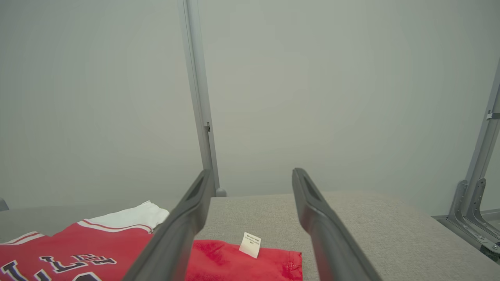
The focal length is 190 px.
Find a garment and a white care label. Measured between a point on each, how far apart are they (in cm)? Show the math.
Garment: pixel (91, 252), depth ≈ 25.6 cm
White care label: pixel (250, 243), depth ≈ 25.9 cm
Gap across the image ≈ 21.9 cm
Depth gap = 25.9 − 25.6 = 0.3 cm
Straight-line distance = √(gap across the image² + depth gap²) = √(21.9² + 0.3²) = 21.9 cm
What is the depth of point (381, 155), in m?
0.677
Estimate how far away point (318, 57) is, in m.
0.599
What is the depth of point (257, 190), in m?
0.743
